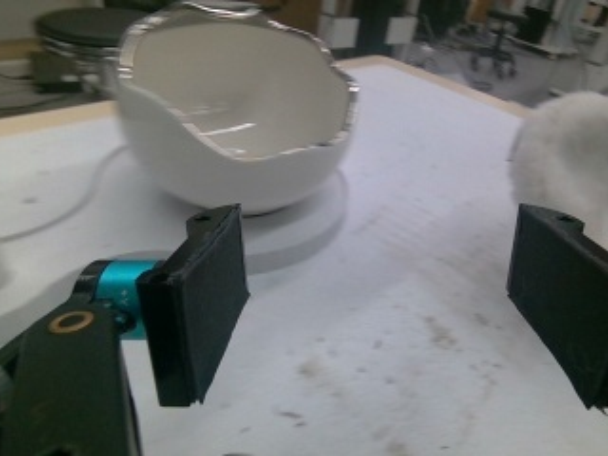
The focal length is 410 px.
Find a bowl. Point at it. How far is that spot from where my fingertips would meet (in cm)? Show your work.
Where the fingertips would meet: at (377, 255), depth ≈ 11.4 cm
Bowl: at (236, 92), depth ≈ 28.9 cm
Forward = object depth − fingertip depth = 28.9 − 11.4 = 17.5 cm
Right of the fingertips ≈ -8.4 cm
Down from the fingertips ≈ -10.3 cm
Total distance = √(forward² + right² + down²) = √(17.5² + (-8.4)² + (-10.3)²) = 22.0 cm
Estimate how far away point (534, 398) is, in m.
0.202
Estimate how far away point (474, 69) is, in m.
3.436
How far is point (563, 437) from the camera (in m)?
0.188
